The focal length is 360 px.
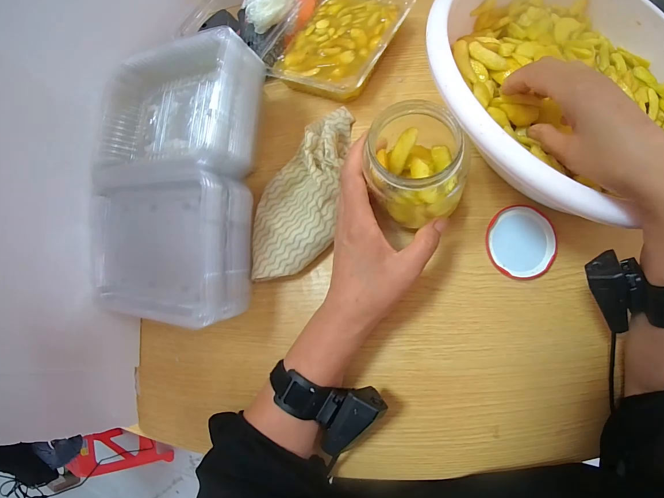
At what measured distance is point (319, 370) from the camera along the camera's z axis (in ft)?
0.92

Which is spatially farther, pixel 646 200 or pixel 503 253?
pixel 503 253

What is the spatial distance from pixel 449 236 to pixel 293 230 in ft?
0.49

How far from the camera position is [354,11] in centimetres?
36.8

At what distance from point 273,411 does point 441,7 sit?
0.38m

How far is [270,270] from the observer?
341 millimetres

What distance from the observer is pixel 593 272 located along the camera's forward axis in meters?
0.21

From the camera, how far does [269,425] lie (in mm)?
276

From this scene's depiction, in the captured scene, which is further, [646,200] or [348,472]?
[348,472]

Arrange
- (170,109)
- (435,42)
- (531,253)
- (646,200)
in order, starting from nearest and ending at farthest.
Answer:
(646,200), (435,42), (531,253), (170,109)

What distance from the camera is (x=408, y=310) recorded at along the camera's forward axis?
0.32m

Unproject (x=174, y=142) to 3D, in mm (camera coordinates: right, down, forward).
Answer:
(-170, -111, 338)

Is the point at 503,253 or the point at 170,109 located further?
the point at 170,109

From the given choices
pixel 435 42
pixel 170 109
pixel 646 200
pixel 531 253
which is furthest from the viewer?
pixel 170 109

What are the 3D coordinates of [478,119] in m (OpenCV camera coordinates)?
(0.098, -0.090, 0.216)

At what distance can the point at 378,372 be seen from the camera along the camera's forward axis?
1.056 feet

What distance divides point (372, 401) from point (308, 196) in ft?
0.64

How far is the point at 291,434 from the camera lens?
27.7cm

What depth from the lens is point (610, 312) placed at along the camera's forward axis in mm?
214

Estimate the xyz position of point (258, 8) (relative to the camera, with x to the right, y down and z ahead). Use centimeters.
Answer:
(-9.9, -28.6, 34.7)

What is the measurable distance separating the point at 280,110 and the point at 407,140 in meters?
0.18

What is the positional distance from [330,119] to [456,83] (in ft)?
0.53

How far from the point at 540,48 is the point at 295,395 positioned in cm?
39.9
